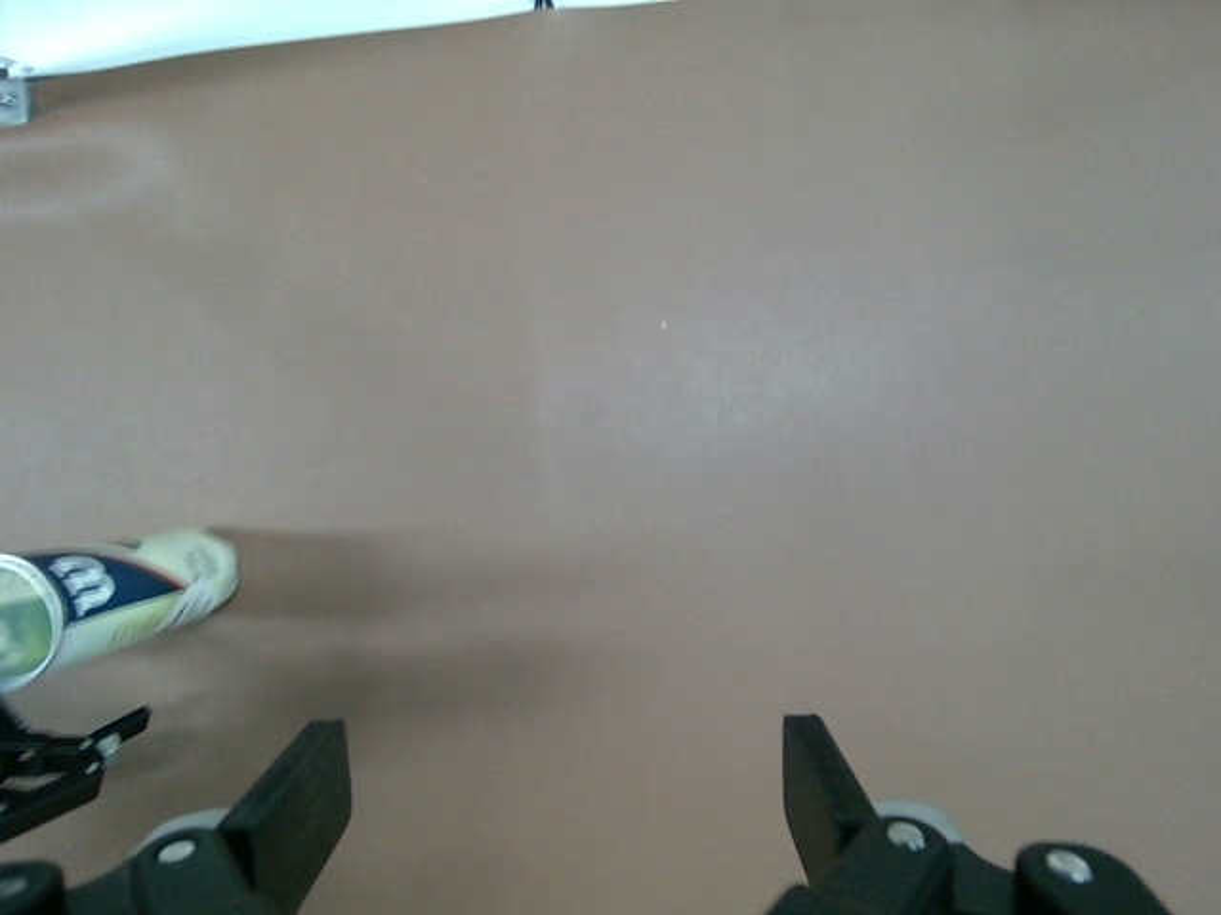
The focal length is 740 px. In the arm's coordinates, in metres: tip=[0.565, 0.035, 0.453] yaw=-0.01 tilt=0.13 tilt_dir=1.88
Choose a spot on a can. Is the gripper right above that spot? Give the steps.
Can: at (73, 605)
Where the gripper would land: (619, 535)
Gap right in the image ≈ -0.322 m
Gap up in the image ≈ -0.019 m
Image right, in the arm's axes = (cos(yaw), sin(yaw)) = (cos(-0.01), sin(-0.01)) = (1.000, -0.010)
Image up, in the arm's axes = (-sin(yaw), cos(yaw)) = (0.010, 1.000)
Move = gap right × image right + gap up × image up = -0.322 × (1.000, -0.010) + (-0.019) × (0.010, 1.000) = (-0.322, -0.016) m
Target = tip + move = (0.565, 0.035) + (-0.322, -0.016) = (0.243, 0.019) m
Length of the move = √((-0.322)² + (-0.016)²) = 0.322 m
Lined up (within 0.02 m)? 0.322 ≥ 0.02, so no
